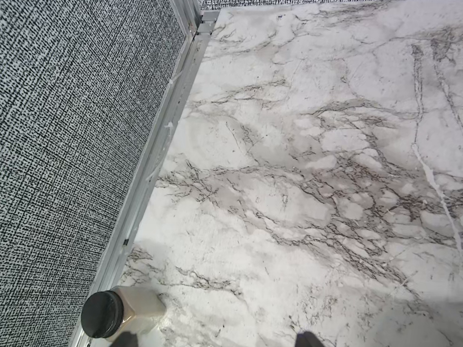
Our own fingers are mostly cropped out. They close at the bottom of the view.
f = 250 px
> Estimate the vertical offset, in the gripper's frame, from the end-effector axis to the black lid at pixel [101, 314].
You'd move 4.6 inches down.
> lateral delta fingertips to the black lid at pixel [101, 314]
Close to 4.3 inches to the left.
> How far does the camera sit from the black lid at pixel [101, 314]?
9.8 inches from the camera.
